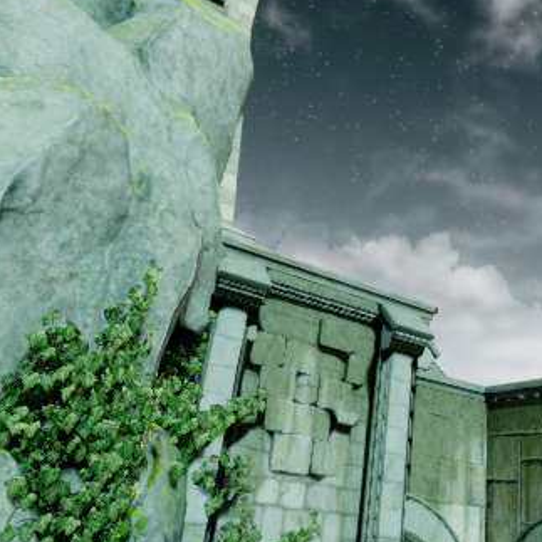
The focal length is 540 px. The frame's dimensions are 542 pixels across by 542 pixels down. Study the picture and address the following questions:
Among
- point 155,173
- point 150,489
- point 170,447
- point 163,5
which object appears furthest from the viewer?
point 163,5

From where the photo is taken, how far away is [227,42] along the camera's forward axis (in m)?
10.6

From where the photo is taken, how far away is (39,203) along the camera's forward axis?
617cm

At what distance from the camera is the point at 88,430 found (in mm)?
6000

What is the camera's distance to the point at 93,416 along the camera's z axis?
6.06 m

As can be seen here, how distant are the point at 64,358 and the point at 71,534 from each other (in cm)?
172

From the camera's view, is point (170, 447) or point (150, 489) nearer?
point (150, 489)

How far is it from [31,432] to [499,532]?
30.1 ft

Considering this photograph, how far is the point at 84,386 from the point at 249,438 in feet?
12.2

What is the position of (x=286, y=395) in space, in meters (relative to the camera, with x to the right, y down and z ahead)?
(0.33, 2.17, 9.40)

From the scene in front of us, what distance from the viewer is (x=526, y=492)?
32.6ft

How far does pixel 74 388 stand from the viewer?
589cm

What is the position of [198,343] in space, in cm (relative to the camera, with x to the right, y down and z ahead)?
(-103, 112, 858)

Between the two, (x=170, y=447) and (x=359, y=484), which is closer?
(x=170, y=447)

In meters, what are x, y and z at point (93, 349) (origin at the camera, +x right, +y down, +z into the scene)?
(-1.95, 0.91, 6.55)

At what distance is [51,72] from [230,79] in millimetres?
3581

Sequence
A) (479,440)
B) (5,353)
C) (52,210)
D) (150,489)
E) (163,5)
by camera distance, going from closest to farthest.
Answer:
(5,353) < (52,210) < (150,489) < (163,5) < (479,440)

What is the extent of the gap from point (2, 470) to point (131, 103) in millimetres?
5324

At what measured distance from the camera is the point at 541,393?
401 inches

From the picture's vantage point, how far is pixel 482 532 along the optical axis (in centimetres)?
1058

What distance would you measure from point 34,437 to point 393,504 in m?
6.23

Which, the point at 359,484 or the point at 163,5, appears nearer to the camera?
the point at 359,484

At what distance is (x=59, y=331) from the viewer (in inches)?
236
